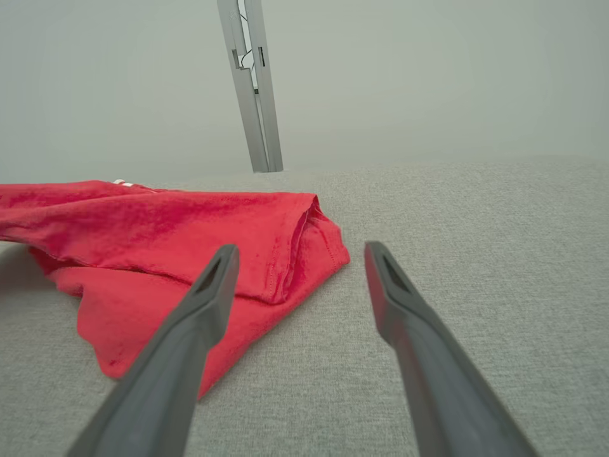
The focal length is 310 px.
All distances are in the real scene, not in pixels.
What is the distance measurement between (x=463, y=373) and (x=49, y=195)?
0.294 metres

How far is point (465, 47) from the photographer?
0.579 m

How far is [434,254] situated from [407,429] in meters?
0.136

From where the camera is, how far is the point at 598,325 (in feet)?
0.633

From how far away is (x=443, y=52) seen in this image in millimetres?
586

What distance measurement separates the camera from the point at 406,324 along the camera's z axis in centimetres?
7.7

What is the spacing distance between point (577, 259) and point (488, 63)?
505 millimetres

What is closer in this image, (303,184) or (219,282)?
(219,282)

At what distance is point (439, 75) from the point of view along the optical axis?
1.995 ft

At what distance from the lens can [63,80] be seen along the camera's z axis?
648mm

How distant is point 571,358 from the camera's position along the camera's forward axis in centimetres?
17.9

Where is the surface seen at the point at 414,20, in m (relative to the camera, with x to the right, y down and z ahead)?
(0.198, -0.373, 0.560)

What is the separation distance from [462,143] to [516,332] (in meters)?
0.583

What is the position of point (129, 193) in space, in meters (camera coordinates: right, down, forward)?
(-0.150, -0.030, 0.261)

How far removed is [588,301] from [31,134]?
3.415 feet

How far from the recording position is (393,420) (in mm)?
161

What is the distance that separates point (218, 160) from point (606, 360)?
713mm

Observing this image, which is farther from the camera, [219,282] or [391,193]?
[391,193]

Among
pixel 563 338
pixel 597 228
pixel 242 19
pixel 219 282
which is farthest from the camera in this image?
pixel 242 19

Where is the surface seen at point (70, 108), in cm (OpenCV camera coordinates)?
(-53.7, -27.7, 68.0)

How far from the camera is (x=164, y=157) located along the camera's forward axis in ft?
2.421

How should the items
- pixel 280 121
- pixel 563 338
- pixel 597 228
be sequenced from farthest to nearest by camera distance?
pixel 280 121 > pixel 597 228 > pixel 563 338

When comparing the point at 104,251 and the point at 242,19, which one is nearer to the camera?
the point at 104,251
